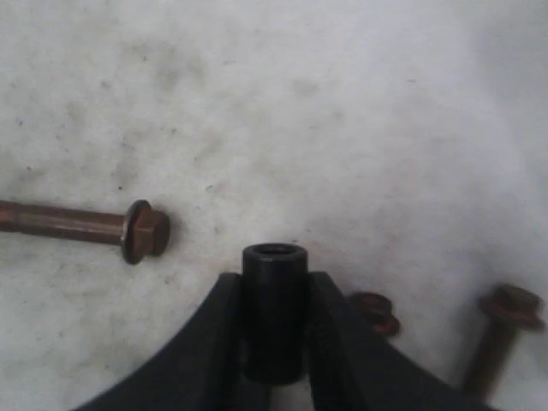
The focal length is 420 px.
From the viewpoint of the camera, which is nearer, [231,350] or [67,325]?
[231,350]

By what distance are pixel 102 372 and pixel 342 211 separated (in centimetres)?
10.1

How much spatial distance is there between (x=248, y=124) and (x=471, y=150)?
0.073m

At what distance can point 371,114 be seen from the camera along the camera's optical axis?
0.447 feet

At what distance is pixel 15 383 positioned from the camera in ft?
0.489

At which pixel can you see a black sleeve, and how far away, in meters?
(274, 312), 0.105 meters

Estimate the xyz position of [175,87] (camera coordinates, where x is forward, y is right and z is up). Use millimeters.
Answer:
(135, -32, 31)

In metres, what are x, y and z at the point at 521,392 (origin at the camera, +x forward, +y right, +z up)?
(0.149, 0.087, -0.073)

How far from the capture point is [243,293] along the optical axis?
108 mm

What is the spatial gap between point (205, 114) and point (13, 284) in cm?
8.8

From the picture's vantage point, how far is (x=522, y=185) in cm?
13.9

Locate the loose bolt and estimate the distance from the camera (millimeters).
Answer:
(86, 226), 132 millimeters

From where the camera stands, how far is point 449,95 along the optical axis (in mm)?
135

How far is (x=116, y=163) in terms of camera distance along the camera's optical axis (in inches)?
5.45

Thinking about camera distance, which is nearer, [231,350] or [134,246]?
[231,350]

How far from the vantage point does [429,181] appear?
139 mm

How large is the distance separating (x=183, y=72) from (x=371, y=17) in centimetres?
6.1

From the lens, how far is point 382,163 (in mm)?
139
